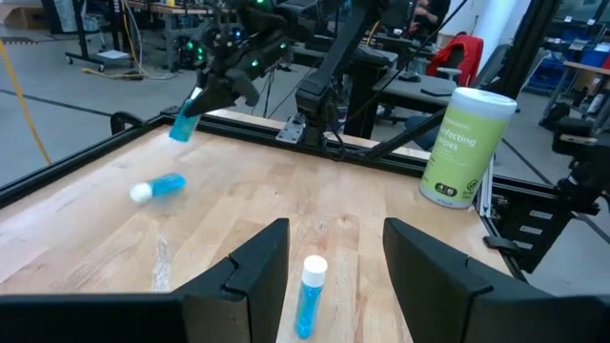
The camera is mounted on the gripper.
I want to touch the white cap located at (315, 266). How should I move, in my own frame? Answer in m. Roughly is fine.
Move 0.00 m left, 0.13 m down and 0.15 m forward.
How far across, left or right, is the small blue tube located at (185, 124) from the jaws? Answer in m. Roughly is fine.
My estimate is 0.20 m left.
Is the gripper going to be short of the small blue tube located at (185, 124) even after moving 0.21 m in the direction it points? (Y/N)
Y
